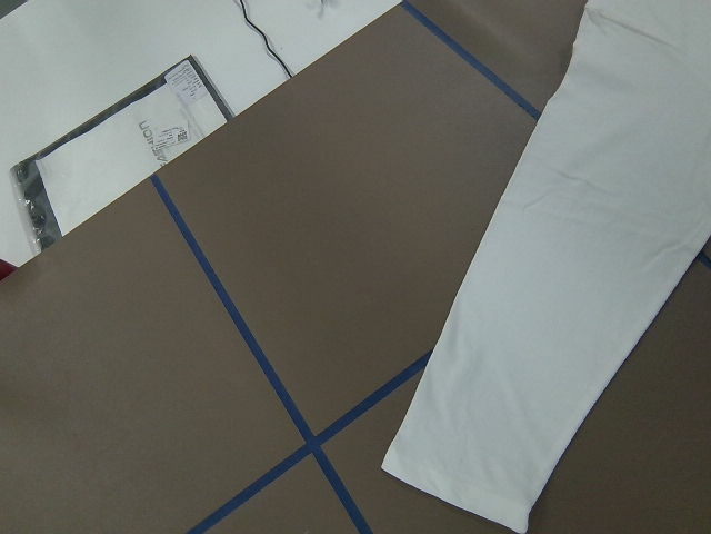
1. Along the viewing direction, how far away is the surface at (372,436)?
485 mm
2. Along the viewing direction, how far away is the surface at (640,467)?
431 mm
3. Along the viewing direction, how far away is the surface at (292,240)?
583 mm
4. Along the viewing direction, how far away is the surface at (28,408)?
569 mm
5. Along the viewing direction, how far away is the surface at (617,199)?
524 mm
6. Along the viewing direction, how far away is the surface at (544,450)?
450 mm
